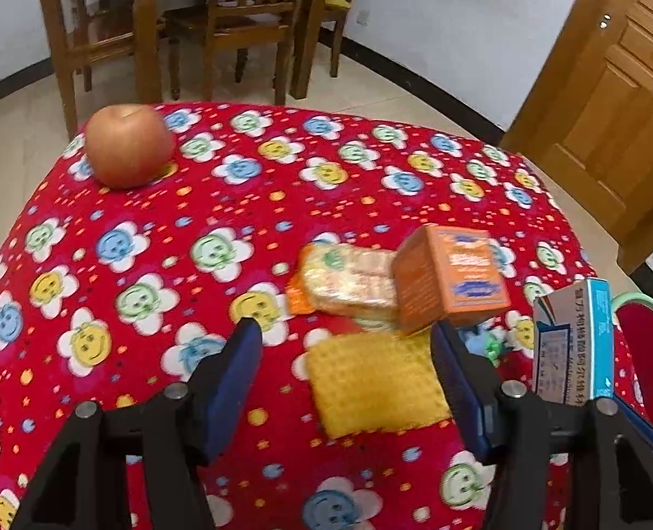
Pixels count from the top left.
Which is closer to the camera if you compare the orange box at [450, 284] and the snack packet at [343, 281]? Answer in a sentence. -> The orange box is closest.
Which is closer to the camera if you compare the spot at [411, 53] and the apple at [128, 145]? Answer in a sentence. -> The apple at [128, 145] is closest.
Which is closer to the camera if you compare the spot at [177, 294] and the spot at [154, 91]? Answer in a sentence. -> The spot at [177, 294] is closest.
